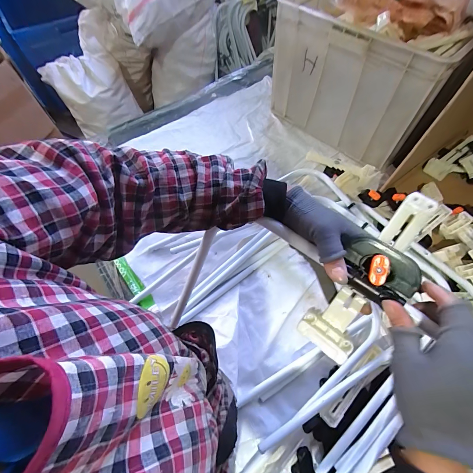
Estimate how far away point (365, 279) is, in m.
0.266
